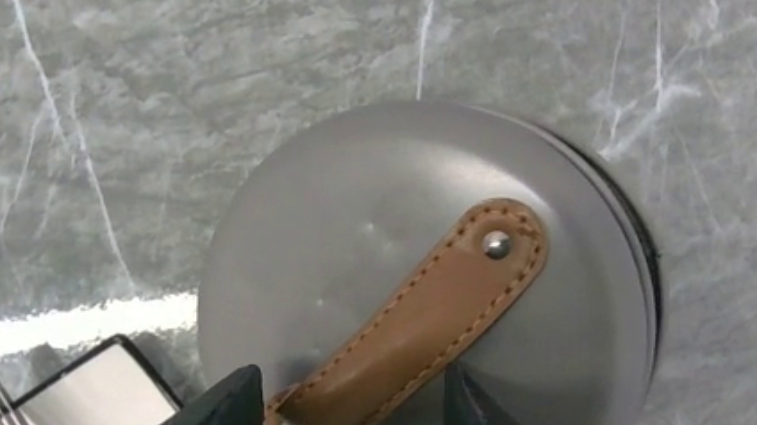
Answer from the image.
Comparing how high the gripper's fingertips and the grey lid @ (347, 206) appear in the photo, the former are lower.
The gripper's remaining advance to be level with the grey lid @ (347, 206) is 1.4 in.
